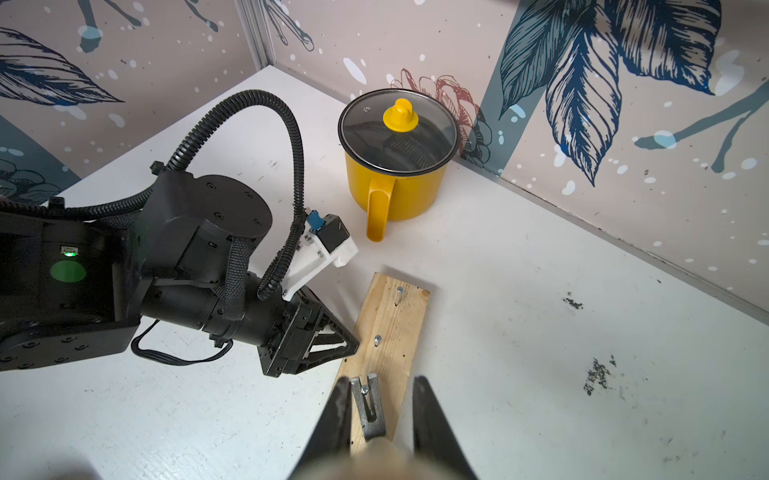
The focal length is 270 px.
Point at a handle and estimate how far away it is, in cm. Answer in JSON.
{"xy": [383, 182], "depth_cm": 34.5}
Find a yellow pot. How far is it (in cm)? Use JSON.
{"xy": [399, 137], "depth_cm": 36.6}
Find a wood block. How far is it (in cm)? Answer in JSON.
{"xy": [391, 321], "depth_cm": 33.7}
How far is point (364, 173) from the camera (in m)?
0.36
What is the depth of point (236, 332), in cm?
24.0
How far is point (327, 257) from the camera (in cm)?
28.3
